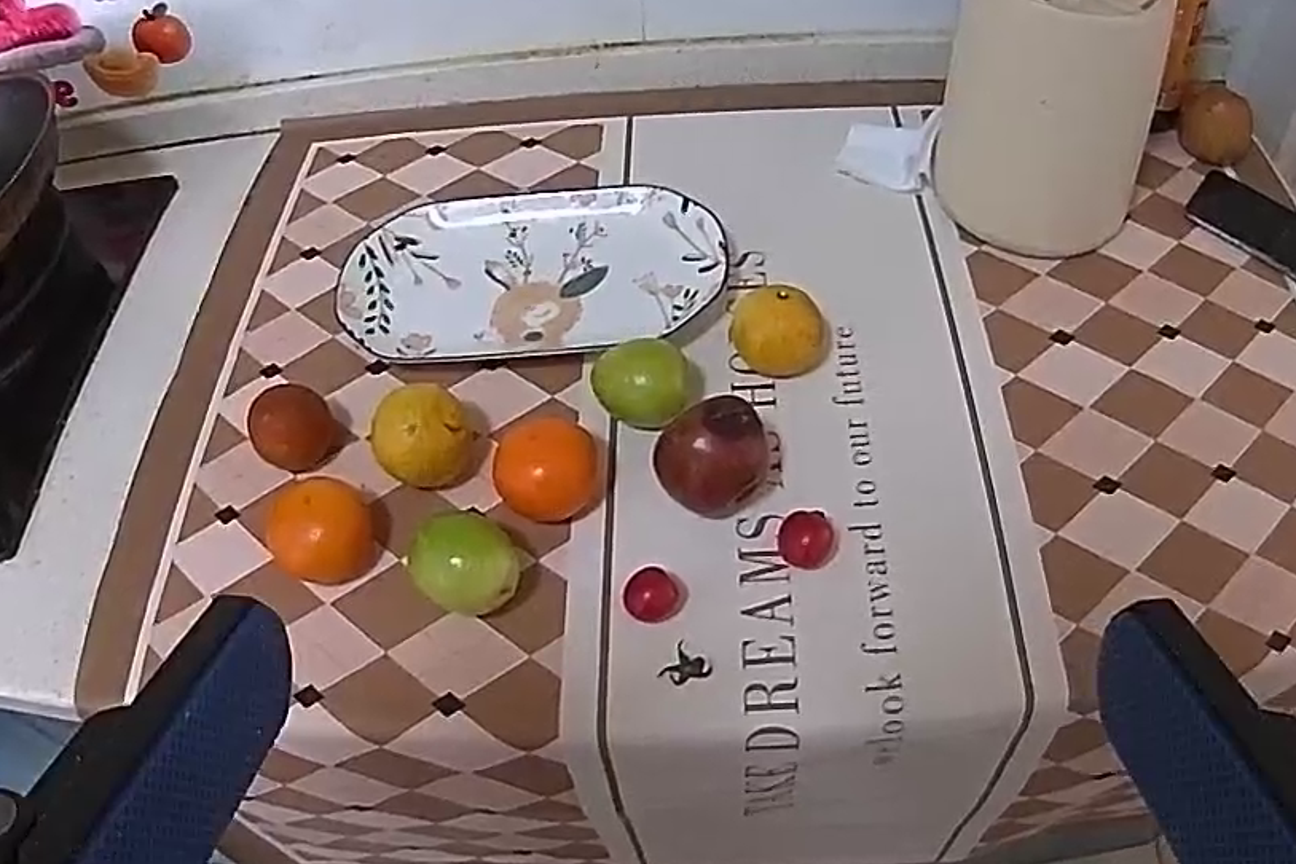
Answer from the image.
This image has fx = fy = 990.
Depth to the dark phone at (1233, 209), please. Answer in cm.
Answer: 70.4 cm.
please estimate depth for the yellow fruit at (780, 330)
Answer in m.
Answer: 0.604 m.
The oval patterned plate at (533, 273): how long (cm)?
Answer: 27.9 cm.
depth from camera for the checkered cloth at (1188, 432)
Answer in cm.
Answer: 57.6 cm.
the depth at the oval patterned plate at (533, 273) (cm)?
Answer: 69.6 cm.
